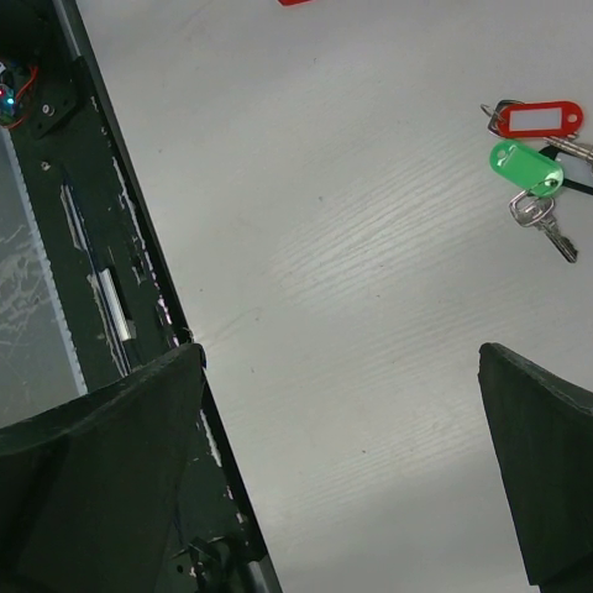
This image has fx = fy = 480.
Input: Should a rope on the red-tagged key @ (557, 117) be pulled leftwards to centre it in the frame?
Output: Yes.
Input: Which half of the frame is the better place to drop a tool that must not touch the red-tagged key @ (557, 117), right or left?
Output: Left.
